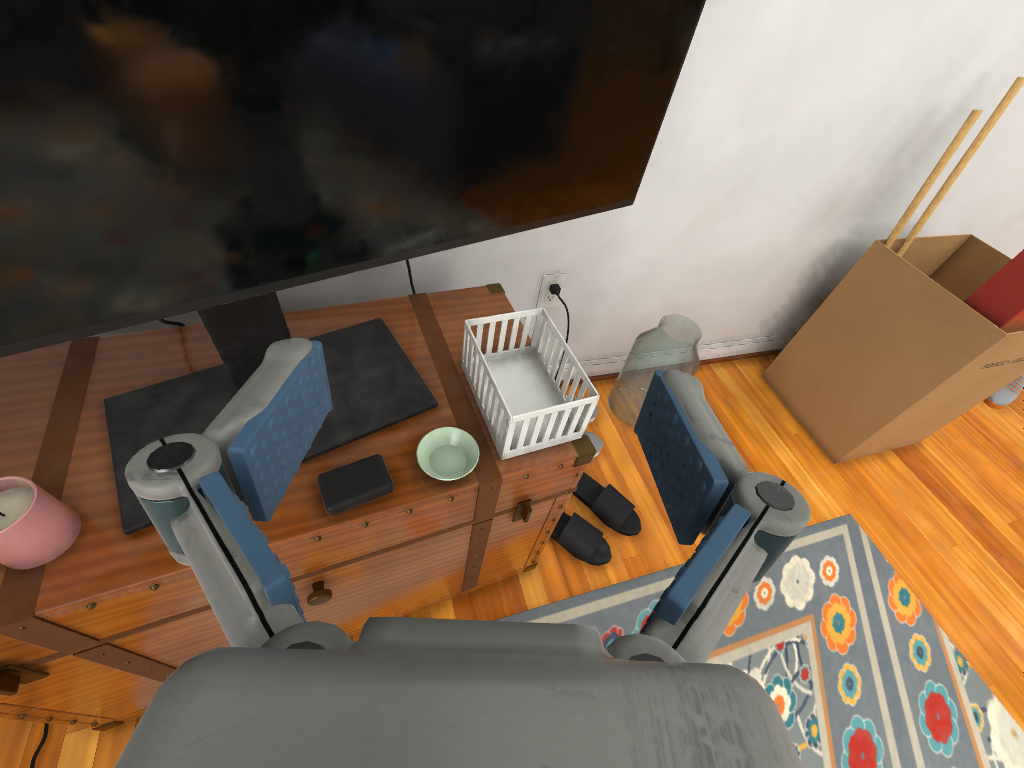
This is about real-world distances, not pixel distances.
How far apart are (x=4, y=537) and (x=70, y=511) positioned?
73 mm

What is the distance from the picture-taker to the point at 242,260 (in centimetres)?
46.4

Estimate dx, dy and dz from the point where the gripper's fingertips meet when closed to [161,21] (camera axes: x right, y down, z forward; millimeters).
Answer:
(-244, -260, 181)

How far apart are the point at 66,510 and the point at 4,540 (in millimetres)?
64

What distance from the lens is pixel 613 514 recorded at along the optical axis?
3.960 ft

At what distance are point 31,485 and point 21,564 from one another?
92 millimetres

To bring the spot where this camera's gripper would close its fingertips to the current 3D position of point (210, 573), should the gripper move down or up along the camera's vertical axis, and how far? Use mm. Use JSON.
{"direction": "down", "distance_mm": 32}

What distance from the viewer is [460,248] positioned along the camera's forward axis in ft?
3.419

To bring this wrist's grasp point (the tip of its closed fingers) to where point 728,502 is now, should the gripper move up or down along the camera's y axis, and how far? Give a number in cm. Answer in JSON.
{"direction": "down", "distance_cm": 2.6}

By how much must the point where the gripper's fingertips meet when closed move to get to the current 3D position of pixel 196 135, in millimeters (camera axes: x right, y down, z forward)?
(-258, -210, 236)

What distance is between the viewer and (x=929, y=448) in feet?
5.253

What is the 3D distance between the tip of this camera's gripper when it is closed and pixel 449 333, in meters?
0.716

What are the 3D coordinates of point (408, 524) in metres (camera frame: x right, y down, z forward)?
(-0.153, 0.208, 0.656)

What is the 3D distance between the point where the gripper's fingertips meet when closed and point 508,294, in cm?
108.5

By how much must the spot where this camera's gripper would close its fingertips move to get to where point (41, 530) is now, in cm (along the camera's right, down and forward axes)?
(-50.6, 15.9, 34.7)

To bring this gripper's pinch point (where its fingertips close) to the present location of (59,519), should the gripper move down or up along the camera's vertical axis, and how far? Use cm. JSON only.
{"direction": "down", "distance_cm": 15.3}

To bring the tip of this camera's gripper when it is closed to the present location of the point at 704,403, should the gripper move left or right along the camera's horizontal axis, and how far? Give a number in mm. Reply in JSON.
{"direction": "right", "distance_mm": 59}

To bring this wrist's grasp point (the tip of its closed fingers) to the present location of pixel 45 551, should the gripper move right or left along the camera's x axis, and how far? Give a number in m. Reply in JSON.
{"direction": "left", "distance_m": 0.516}

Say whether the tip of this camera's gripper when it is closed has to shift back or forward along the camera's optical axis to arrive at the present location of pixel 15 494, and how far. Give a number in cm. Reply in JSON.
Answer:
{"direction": "forward", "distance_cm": 35.7}

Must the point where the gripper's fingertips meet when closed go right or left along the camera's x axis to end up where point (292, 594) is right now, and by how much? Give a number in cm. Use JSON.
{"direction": "left", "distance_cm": 3.0}
